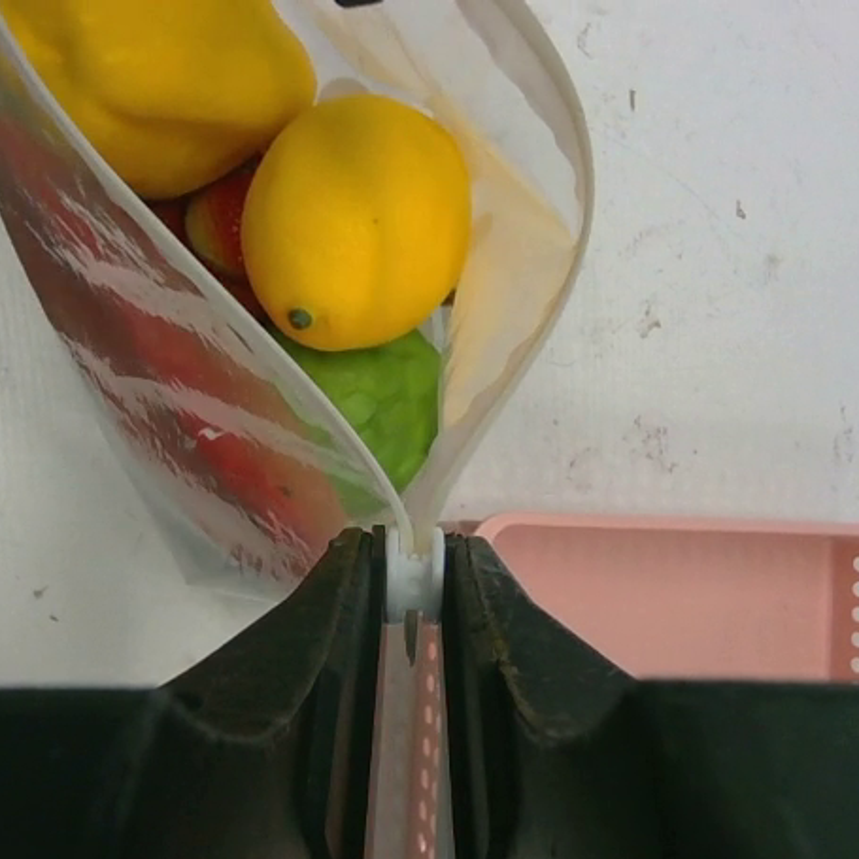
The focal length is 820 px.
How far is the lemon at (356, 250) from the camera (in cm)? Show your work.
True span ≈ 6.5 cm
Edges: (356, 95), (356, 348)
Apparent span = 348 - 95 = 253 px
Depth = focal length * true span / apparent span = 820 * 6.5 / 253 = 21.1 cm
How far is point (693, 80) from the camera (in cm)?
46.9
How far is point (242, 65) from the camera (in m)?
0.211
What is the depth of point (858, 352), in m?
0.512
